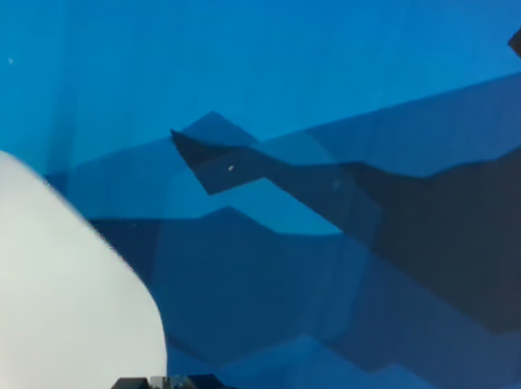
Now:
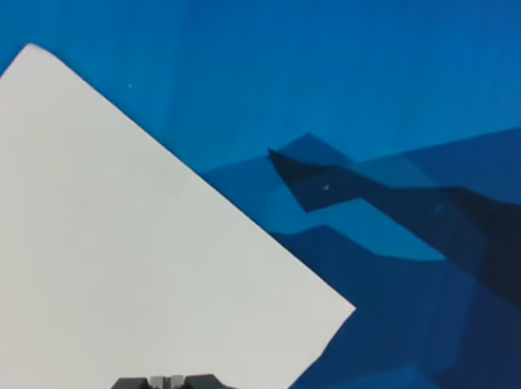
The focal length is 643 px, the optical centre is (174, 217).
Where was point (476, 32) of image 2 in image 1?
[381, 2]
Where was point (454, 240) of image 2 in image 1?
[351, 213]
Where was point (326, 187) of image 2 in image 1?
[230, 168]
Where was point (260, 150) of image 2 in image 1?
[162, 131]
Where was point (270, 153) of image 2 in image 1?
[173, 134]
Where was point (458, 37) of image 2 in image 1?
[365, 8]
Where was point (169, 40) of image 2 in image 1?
[57, 9]
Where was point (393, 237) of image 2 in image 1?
[294, 214]
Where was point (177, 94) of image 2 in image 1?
[69, 72]
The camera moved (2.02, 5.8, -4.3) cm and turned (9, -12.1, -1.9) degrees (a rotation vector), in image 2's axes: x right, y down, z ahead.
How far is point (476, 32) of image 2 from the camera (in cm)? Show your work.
In image 1: (381, 2)
Lens distortion: small
With the camera's turn undone = (381, 2) rotated by (-9, 12.1, 1.9) degrees = (538, 104)
Parallax in y = 104 - 32 = 72 px
Pixels from centre = 104 - 217 = -113 px
Depth = (focal length * move down - pixels from centre * move ahead) / parallax = (643 * 5.8 - (-113) * (-4.3)) / 72 = (3729.4 - 485.9) / 72 = 3243.5 / 72 = 45.0 cm
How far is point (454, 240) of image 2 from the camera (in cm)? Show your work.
In image 1: (351, 213)
Lens distortion: small
With the camera's turn undone = (351, 213) rotated by (-9, 12.1, 1.9) degrees = (511, 328)
Parallax in y = 328 - 240 = 88 px
Pixels from centre = 328 - 217 = 111 px
Depth = (focal length * move down - pixels from centre * move ahead) / parallax = (643 * 5.8 - 111 * (-4.3)) / 88 = (3729.4 - (-477.3)) / 88 = 4206.7 / 88 = 47.8 cm
